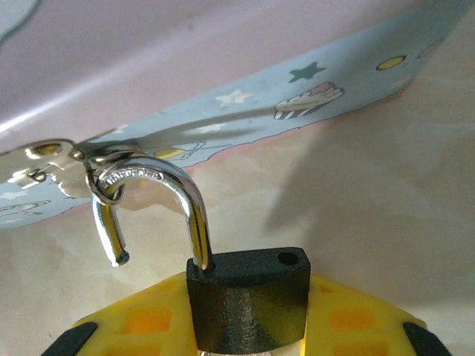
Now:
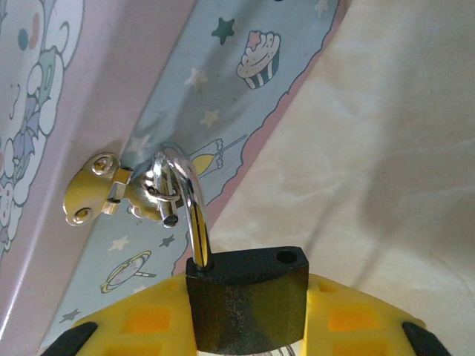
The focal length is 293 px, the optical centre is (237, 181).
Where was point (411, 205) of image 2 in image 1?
[419, 134]
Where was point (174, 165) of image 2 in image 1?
moved
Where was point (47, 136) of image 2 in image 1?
out of view
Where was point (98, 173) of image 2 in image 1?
moved
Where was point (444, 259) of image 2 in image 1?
[435, 190]
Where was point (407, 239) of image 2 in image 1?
[405, 167]
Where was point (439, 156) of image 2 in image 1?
[460, 90]
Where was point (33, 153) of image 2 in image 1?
out of view
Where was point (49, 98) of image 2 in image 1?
out of view
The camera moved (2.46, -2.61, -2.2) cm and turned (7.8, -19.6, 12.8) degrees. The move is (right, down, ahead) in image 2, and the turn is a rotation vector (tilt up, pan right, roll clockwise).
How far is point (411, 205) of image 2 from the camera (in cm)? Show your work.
In image 1: (419, 134)
Lens distortion: small
Without the rotation = (419, 134) rotated by (-7.8, 19.6, -12.8) degrees = (577, 101)
Disparity in x = 577 - 411 = 166 px
Pixels from centre = 577 - 237 = 340 px
Depth = (focal length · move right - pixels from centre · move ahead) / disparity = (293 · 2.46 - 340 · (-2.2)) / 166 = (720.78 - (-748)) / 166 = 1468.78 / 166 = 8.8 cm
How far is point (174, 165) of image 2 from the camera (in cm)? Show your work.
In image 1: it moved, so can't triangulate
Depth ≈ 8.5 cm
